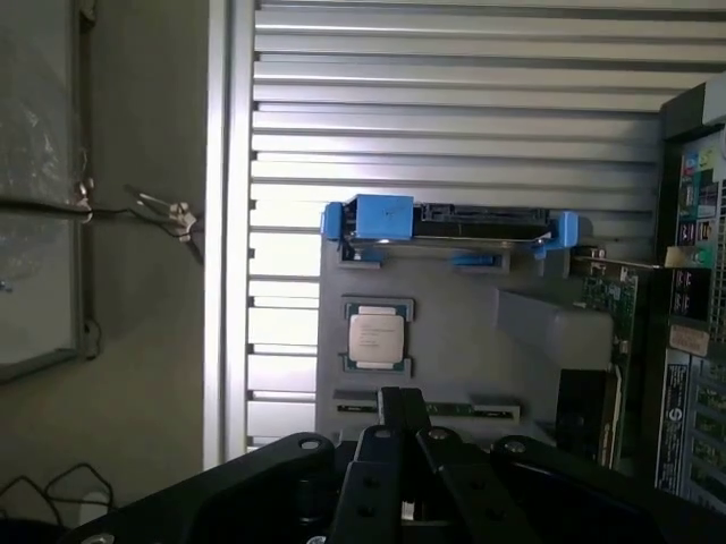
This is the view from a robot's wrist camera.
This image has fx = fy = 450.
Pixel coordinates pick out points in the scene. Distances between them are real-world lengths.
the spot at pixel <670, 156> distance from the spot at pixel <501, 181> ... 12.5 cm.
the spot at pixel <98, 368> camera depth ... 122.6 cm.
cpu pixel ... <377, 333>
